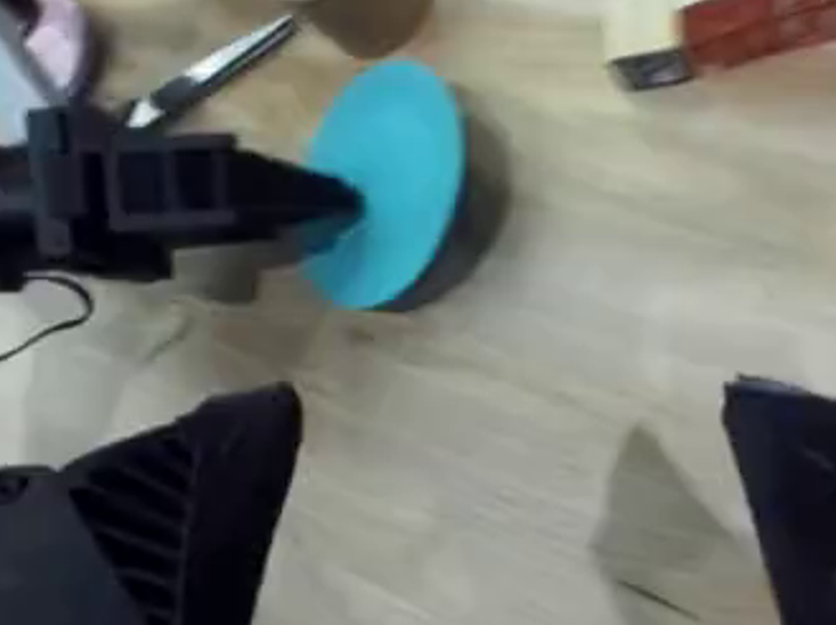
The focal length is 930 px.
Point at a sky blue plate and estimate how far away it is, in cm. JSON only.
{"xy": [390, 143], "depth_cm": 42.6}
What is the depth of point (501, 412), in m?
0.397
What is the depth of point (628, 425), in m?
0.373
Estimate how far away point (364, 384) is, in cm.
42.9
